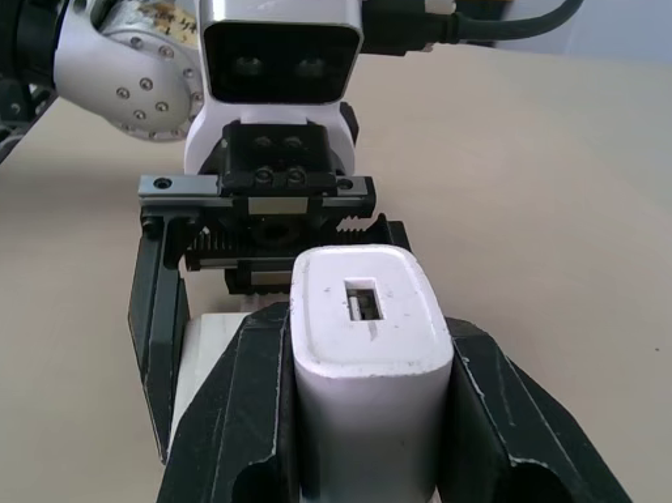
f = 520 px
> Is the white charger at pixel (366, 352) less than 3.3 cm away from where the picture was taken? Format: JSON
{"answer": false}
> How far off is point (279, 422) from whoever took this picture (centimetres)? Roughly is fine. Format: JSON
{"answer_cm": 6}
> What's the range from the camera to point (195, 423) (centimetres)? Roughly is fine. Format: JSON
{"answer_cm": 6}
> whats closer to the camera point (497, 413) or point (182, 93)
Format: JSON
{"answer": "point (497, 413)"}
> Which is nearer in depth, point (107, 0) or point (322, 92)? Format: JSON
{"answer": "point (322, 92)"}
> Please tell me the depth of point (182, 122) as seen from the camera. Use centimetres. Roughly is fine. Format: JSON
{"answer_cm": 24}
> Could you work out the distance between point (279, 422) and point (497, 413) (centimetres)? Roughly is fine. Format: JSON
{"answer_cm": 3}
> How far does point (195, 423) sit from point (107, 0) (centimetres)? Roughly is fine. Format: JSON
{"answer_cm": 22}
